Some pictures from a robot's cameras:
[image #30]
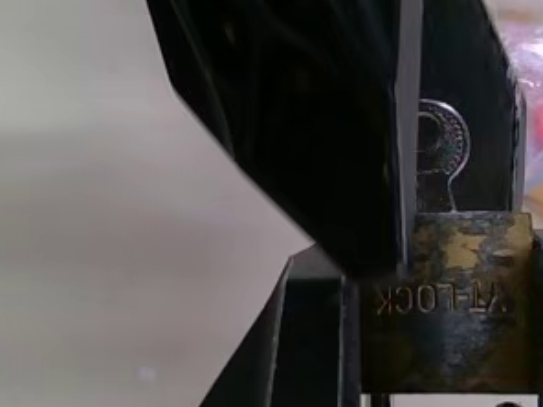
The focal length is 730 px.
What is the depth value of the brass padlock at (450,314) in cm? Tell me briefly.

Estimated at 9.2 centimeters.

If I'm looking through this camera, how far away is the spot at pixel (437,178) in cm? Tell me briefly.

The depth is 10.8 centimeters.

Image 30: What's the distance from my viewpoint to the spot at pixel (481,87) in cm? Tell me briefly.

11.6 centimeters.

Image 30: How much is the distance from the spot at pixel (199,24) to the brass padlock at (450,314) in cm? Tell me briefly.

That's roughly 4.8 centimeters.

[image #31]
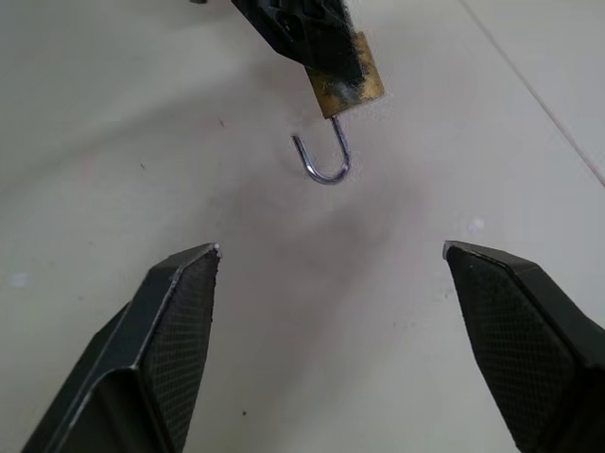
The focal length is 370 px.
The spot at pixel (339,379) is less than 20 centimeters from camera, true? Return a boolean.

True

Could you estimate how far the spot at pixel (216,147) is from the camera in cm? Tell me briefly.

Somewhere near 15.7 centimeters.

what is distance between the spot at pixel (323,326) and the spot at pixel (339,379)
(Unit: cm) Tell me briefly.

roughly 2.0 centimeters

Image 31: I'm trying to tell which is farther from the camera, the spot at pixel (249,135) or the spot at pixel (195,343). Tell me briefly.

The spot at pixel (249,135) sits farther back.

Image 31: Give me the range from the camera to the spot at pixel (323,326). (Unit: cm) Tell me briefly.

The depth is 14.2 centimeters.

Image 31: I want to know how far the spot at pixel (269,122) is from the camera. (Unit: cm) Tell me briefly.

I'd estimate 16.2 centimeters.

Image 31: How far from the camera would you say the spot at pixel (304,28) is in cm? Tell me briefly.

Roughly 11.8 centimeters from the viewpoint.

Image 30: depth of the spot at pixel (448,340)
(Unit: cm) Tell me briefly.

Somewhere near 9.1 centimeters.

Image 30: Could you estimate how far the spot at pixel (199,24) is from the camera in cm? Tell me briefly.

It's roughly 7.4 centimeters from the lens.

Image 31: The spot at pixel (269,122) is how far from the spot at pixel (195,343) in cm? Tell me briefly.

It comes to 10.9 centimeters.

